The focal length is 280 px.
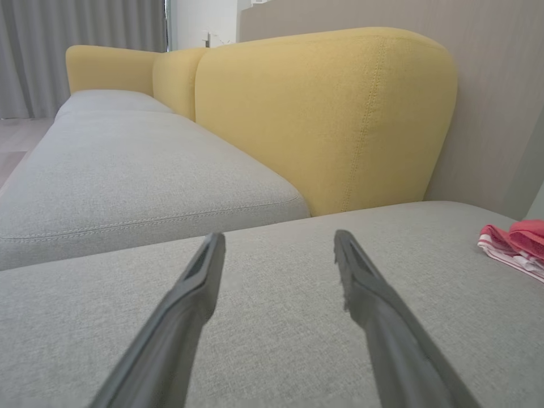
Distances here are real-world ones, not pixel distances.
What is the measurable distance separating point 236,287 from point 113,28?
11.941ft

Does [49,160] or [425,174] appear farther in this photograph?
[425,174]

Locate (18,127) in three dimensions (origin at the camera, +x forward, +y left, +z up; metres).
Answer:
(2.382, 2.201, 0.664)

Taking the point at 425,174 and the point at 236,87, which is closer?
the point at 425,174

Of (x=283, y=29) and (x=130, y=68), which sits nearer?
(x=283, y=29)

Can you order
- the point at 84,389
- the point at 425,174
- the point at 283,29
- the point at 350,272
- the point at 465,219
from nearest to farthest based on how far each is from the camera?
the point at 350,272 < the point at 84,389 < the point at 465,219 < the point at 425,174 < the point at 283,29

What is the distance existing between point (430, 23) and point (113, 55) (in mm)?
2420

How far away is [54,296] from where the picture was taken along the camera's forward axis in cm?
22.0

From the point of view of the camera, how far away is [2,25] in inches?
96.07

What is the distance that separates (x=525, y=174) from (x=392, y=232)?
19.36 inches

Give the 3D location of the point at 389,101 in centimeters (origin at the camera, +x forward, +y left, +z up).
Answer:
(52.7, -22.2, 19.4)

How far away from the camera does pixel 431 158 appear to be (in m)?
0.66

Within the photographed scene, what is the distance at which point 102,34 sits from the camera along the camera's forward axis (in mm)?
2873

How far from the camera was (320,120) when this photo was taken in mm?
614

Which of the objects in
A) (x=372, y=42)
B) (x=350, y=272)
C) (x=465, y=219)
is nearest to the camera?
(x=350, y=272)

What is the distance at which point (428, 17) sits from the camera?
69.1 cm

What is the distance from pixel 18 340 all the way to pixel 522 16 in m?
0.90

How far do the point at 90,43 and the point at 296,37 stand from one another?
3.08 meters

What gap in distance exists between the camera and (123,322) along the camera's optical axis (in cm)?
19.7

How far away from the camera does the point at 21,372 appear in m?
0.15

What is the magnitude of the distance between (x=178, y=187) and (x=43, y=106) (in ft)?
10.89

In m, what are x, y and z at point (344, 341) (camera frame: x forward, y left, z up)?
(0.192, -0.052, -0.099)

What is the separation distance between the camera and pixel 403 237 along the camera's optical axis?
0.36 metres
